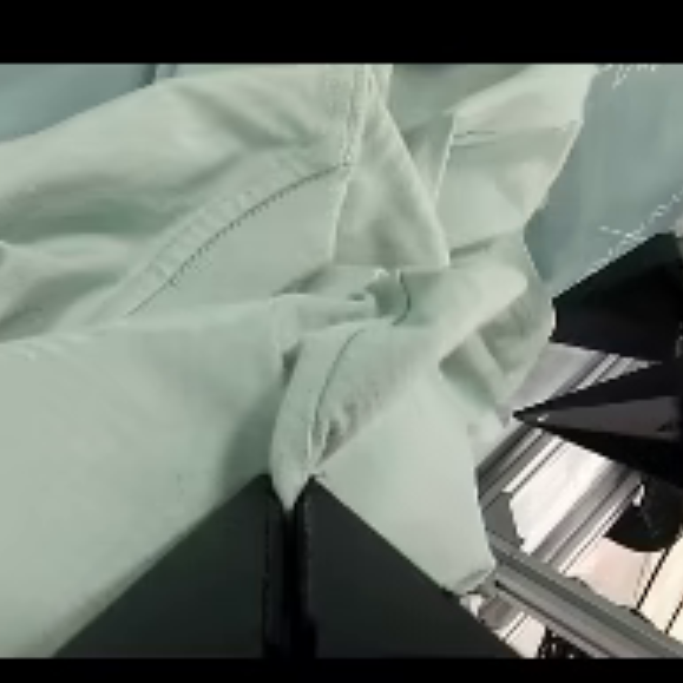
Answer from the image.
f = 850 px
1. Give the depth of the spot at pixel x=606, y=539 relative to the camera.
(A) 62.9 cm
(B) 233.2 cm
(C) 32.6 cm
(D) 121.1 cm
A
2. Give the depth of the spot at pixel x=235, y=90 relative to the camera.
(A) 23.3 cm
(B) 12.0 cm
A
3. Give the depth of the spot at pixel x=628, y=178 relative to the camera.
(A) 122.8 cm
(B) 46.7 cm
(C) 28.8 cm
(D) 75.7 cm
B
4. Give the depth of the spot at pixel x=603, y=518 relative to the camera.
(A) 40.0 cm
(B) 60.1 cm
B
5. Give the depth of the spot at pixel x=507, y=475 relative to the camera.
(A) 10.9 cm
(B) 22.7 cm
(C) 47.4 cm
C
